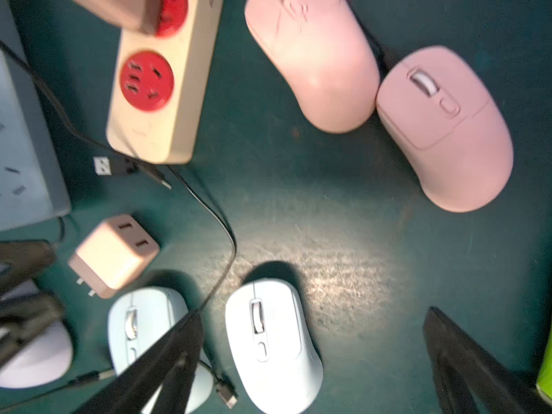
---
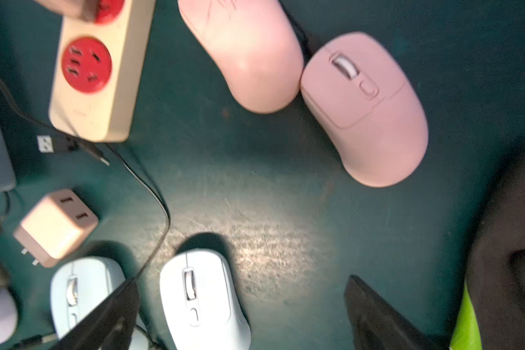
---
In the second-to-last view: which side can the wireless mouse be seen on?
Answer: right
